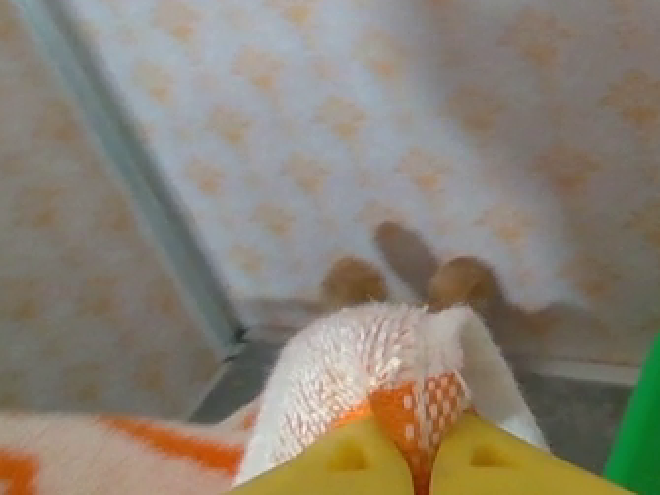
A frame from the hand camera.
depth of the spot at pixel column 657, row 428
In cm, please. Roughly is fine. It's 58 centimetres away.
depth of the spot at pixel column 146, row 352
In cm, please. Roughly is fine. It's 97 centimetres away.
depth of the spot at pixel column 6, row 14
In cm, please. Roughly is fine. It's 79 centimetres away.
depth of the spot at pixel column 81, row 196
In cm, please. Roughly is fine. It's 88 centimetres away.
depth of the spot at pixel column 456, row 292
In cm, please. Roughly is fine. It's 76 centimetres away.
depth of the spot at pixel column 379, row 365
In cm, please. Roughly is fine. It's 9 centimetres away.
